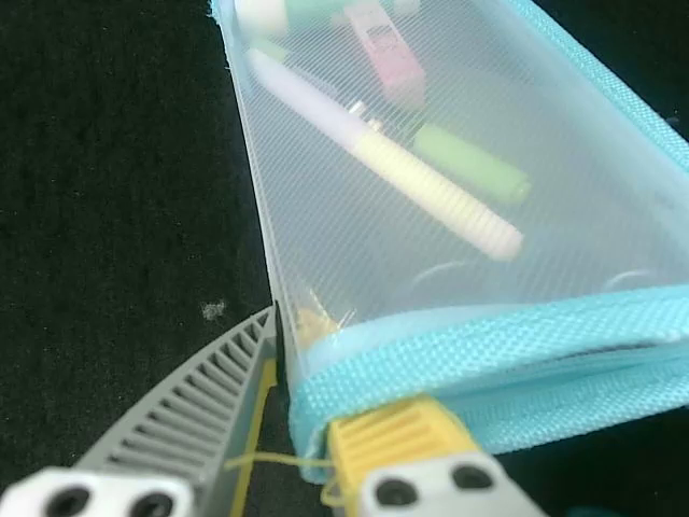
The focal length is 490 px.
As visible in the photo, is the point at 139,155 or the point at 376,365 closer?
the point at 376,365

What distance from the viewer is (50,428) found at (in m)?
0.23

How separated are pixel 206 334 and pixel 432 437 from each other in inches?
6.49

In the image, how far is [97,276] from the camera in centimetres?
23.1

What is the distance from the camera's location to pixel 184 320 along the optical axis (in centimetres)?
23.1

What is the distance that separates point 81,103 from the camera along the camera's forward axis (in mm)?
233

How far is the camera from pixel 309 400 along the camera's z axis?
9.4 cm

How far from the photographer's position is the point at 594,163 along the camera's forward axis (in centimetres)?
17.9

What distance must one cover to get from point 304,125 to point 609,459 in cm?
19.6

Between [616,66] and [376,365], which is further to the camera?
[616,66]

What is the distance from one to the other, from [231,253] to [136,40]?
4.39 inches

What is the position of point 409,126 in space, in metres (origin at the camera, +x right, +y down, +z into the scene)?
(0.031, -0.051, 0.198)

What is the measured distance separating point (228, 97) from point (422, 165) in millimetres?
103

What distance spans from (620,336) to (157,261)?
19.2 cm

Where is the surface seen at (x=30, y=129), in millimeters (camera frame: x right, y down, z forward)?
(-144, -58, 233)

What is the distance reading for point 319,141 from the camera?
200 mm

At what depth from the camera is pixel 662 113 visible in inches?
9.19

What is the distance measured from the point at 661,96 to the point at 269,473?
0.26 meters

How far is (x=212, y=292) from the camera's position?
231 millimetres

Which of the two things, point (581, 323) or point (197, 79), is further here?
point (197, 79)

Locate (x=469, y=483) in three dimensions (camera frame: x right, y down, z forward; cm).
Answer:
(2.1, 3.6, 7.6)
